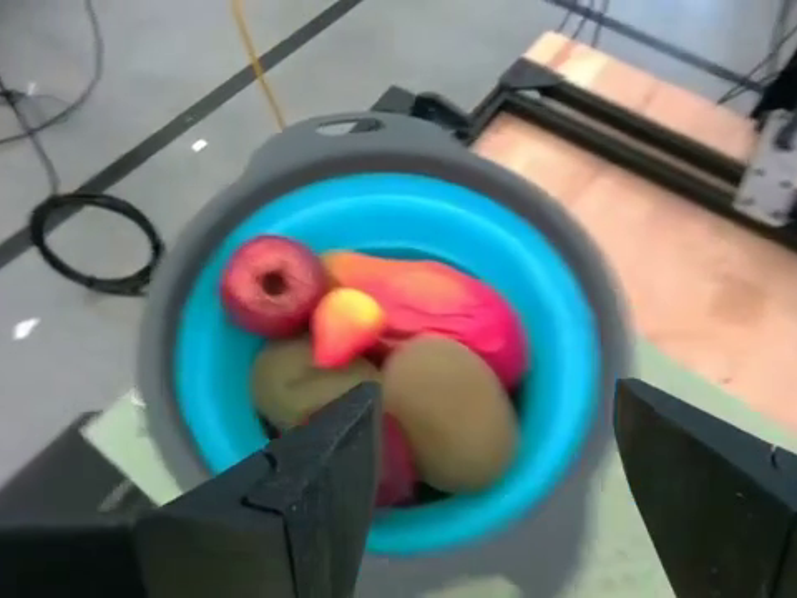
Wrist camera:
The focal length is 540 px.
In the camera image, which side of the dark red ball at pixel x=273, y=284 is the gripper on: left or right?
right

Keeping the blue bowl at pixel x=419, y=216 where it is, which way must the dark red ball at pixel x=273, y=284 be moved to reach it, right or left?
right

